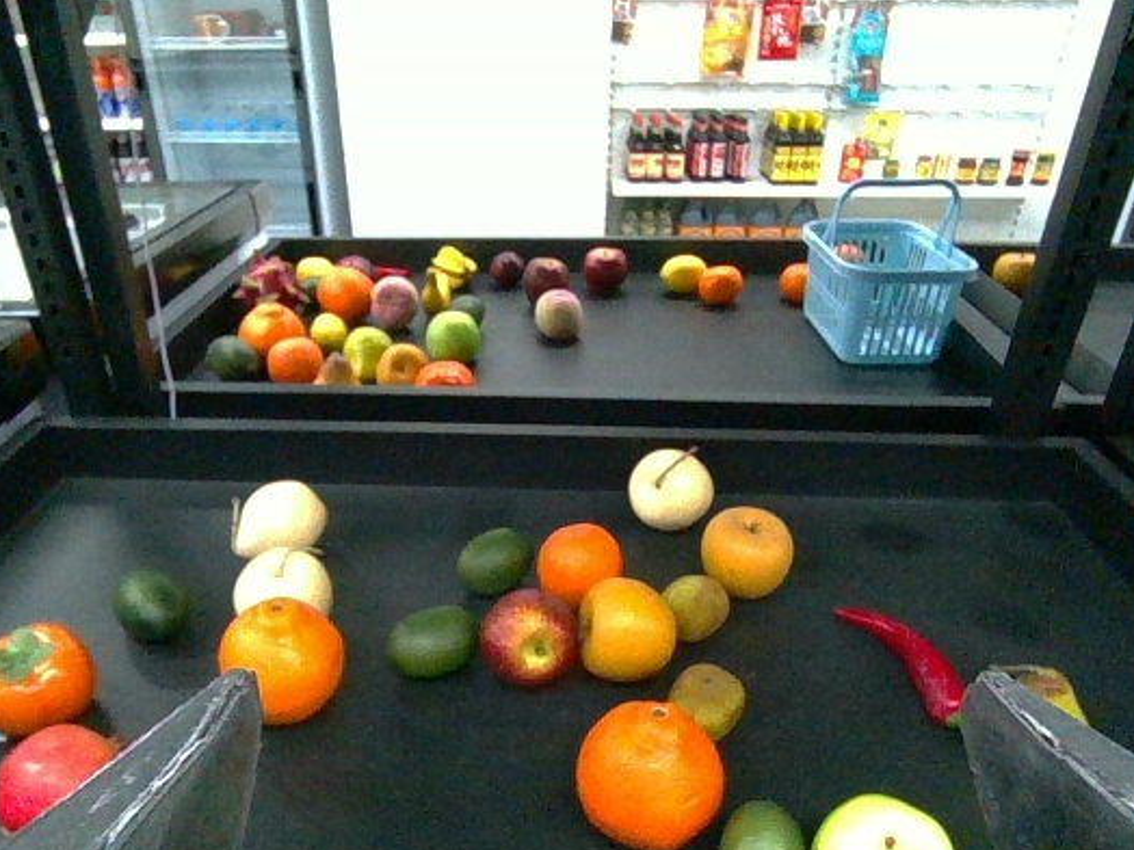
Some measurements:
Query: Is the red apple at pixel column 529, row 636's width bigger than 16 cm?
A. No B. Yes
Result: A. No
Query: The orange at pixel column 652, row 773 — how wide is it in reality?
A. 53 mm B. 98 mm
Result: B. 98 mm
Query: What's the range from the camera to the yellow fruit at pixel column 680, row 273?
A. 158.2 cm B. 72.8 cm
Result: A. 158.2 cm
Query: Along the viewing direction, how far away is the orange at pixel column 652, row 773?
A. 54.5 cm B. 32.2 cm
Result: A. 54.5 cm
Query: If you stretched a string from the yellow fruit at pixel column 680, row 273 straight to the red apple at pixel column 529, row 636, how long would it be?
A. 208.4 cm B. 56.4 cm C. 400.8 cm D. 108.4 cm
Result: D. 108.4 cm
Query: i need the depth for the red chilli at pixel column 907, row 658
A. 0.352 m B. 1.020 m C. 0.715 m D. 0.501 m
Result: C. 0.715 m
